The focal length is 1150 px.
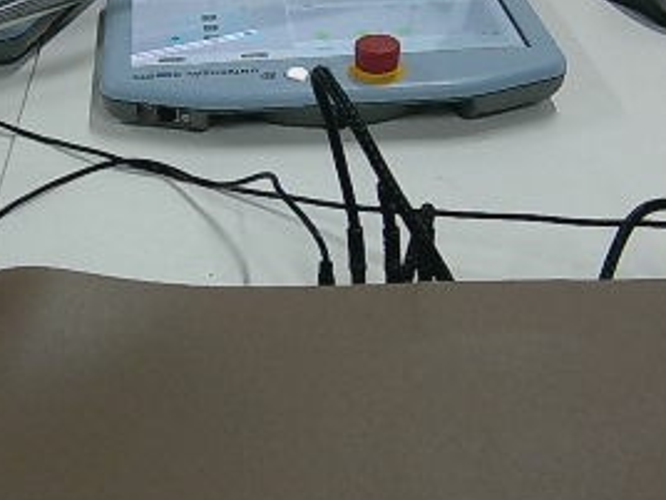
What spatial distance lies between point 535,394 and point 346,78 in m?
0.375

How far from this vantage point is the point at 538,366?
39.3cm

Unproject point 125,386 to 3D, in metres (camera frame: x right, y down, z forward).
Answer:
(-0.068, 0.045, 0.374)

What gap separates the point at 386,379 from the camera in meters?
0.385

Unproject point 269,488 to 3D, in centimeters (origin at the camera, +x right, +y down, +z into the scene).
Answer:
(-1.9, 7.0, 34.4)

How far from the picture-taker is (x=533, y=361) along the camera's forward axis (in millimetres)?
395

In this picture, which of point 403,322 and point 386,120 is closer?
point 403,322

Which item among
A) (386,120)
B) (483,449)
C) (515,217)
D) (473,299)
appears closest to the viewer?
(483,449)

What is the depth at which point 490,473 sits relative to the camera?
35.3cm

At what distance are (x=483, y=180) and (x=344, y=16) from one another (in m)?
0.190

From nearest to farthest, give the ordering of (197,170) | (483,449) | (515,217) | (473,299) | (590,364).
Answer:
(483,449) < (590,364) < (473,299) < (515,217) < (197,170)

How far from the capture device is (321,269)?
0.589m

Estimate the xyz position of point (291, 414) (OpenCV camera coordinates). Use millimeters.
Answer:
(-13, 52, 369)

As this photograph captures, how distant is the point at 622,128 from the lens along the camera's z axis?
0.747 metres

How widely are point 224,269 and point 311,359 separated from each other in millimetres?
223

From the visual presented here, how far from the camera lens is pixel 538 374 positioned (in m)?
0.391

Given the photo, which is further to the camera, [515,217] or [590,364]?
[515,217]

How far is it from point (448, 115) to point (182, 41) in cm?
18.6

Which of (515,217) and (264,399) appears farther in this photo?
(515,217)

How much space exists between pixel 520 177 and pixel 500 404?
33.6 cm

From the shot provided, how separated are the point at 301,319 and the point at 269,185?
27.5cm

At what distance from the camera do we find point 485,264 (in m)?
0.624

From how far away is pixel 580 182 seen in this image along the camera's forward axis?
692 millimetres
